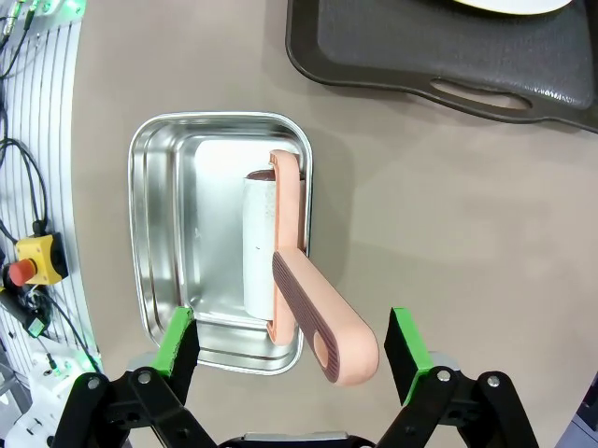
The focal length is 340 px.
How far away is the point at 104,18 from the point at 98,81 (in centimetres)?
6.7

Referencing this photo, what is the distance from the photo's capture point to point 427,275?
10.30 inches

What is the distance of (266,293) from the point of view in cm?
22.8

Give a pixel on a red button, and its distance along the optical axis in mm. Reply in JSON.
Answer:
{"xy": [21, 273], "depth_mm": 392}

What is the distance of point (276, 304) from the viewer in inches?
8.68

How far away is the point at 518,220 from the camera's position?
241 millimetres

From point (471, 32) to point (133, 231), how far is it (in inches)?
11.66

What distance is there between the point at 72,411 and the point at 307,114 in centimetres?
23.4

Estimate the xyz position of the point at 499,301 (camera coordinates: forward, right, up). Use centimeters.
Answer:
(25.8, 17.6, -6.4)

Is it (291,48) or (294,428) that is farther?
(294,428)

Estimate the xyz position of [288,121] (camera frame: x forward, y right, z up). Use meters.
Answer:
(0.192, -0.007, 0.063)

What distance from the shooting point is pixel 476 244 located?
0.821 ft

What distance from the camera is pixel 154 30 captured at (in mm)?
242

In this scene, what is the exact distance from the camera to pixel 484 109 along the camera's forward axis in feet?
0.63

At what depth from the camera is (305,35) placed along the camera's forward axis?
217 millimetres

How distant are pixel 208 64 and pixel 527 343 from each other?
38.3cm

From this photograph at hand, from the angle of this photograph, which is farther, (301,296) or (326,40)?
(326,40)

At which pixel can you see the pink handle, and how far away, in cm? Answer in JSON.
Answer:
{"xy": [321, 321], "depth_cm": 12.7}
